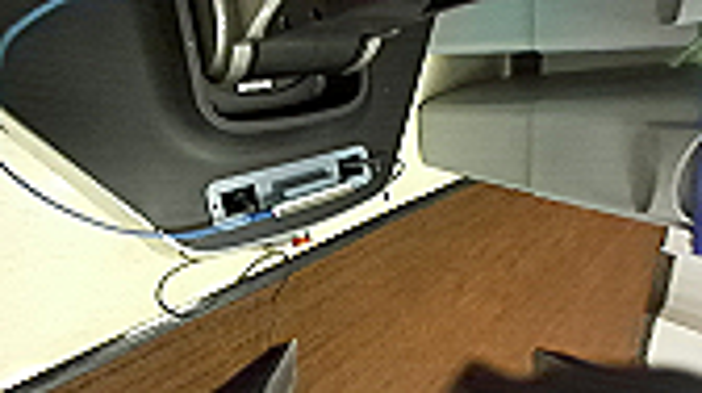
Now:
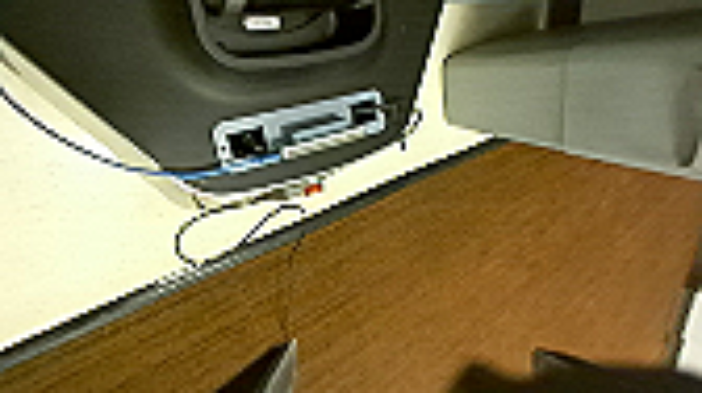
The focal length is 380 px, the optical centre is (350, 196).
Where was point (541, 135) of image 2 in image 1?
[510, 178]
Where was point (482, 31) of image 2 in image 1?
[454, 77]
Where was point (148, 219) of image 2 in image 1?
[126, 265]
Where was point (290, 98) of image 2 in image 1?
[281, 156]
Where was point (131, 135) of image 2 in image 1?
[127, 198]
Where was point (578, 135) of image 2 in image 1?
[544, 179]
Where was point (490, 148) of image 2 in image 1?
[464, 186]
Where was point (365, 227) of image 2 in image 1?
[345, 266]
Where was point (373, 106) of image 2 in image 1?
[359, 161]
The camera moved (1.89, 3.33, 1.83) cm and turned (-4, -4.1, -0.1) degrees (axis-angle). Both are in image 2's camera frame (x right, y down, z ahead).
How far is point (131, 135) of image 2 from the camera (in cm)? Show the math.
In image 1: (127, 198)
Lens distortion: small
With the camera's turn undone = (127, 198) rotated by (4, 4.1, 0.1) degrees = (162, 172)
Shift in y = 172 - 135 = 37 px
Pixels from centre = 172 - 196 = -24 px
Depth = (focal length * move down - pixels from centre * move ahead) / shift = (380 * 3.33 - (-24) * 1.83) / 37 = (1265.4 - (-43.92)) / 37 = 1309.32 / 37 = 35.4 cm
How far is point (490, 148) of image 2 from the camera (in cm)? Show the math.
In image 1: (464, 186)
Lens distortion: small
With the camera's turn undone = (464, 186) rotated by (4, 4.1, 0.1) degrees = (495, 159)
Shift in y = 159 - 148 = 11 px
Pixels from centre = 159 - 196 = -37 px
Depth = (focal length * move down - pixels from centre * move ahead) / shift = (380 * 3.33 - (-37) * 1.83) / 11 = (1265.4 - (-67.71)) / 11 = 1333.11 / 11 = 121.2 cm
